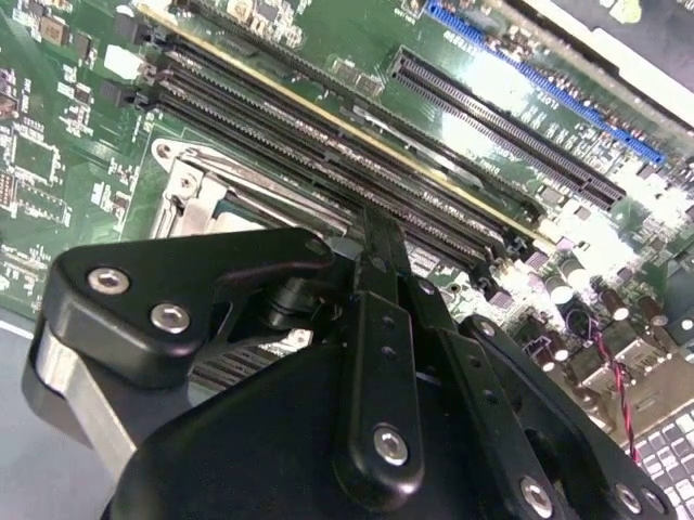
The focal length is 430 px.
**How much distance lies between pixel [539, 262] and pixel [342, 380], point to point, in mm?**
104 mm

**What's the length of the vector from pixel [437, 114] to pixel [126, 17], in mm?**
My estimate is 99 mm.

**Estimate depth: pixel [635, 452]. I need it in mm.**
Estimated at 167 mm.

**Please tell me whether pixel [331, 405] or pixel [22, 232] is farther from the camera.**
Probably pixel [22, 232].

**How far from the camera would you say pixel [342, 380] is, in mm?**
Roughly 77 mm.

